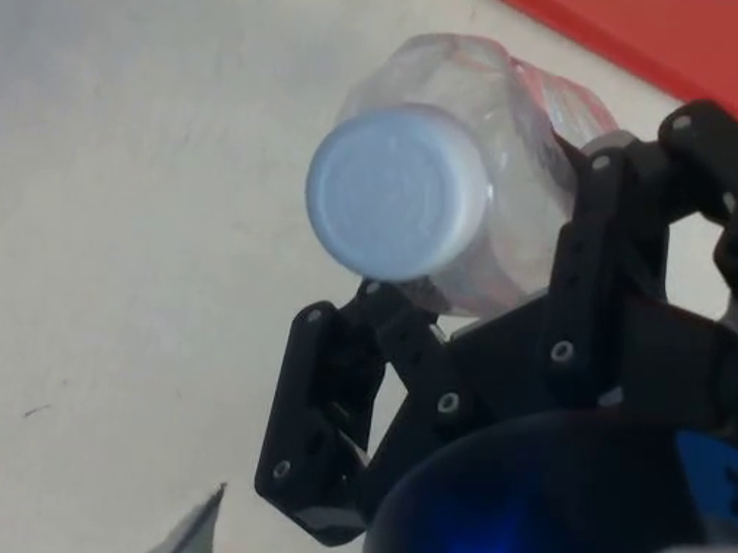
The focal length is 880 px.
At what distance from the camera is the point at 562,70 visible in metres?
0.47

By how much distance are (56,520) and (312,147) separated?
30.3 centimetres

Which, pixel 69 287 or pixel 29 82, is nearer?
pixel 29 82

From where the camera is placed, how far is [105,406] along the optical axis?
0.52 meters

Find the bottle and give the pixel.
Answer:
(402, 198)

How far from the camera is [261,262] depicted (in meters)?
0.48

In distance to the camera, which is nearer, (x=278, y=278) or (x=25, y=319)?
(x=25, y=319)

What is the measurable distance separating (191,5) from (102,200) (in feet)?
0.34

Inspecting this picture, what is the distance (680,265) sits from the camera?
2.095ft

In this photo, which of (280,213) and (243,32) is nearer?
(243,32)

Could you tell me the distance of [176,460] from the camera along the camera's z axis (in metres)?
0.57

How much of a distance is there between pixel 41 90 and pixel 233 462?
304mm

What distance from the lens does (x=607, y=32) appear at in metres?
0.46

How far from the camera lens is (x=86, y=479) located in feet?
1.81

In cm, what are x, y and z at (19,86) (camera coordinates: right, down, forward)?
(-14.2, -7.7, 36.9)

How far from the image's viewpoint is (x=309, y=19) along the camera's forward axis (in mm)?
397

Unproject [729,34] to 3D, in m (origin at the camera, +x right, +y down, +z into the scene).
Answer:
(0.200, -0.134, 0.495)
